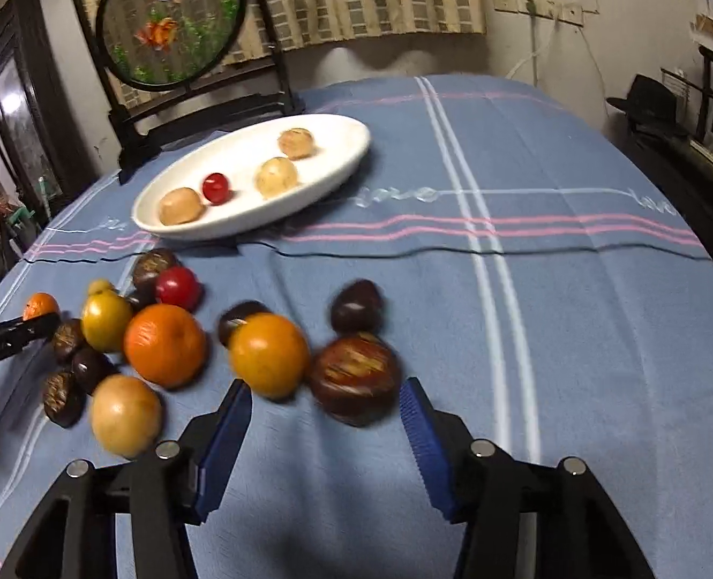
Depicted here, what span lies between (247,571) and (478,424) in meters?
0.115

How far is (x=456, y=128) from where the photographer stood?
32.9 centimetres

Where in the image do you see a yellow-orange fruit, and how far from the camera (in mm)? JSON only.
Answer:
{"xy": [270, 353], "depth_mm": 132}

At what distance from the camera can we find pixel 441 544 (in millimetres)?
93

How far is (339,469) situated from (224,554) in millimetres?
64

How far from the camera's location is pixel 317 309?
188 millimetres

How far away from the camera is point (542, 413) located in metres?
0.121

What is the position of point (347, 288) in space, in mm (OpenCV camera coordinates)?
(-4, 0, 171)

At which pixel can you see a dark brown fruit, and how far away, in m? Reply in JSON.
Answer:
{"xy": [354, 381], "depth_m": 0.131}

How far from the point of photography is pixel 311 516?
4.22 inches

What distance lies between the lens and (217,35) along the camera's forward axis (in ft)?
1.245

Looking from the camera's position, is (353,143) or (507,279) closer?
(507,279)

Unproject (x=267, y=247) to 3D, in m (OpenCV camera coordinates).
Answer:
(-0.065, -0.031, 0.232)

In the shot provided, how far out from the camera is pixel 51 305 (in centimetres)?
20.9

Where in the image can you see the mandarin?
(42, 305)

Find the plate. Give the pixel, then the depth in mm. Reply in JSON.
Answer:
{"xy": [332, 133], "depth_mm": 342}

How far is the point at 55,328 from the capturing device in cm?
19.7

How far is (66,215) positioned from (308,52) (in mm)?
920

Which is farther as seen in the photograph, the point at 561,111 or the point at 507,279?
the point at 561,111

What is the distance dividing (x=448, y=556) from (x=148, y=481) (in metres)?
0.105

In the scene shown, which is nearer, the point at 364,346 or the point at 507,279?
the point at 364,346
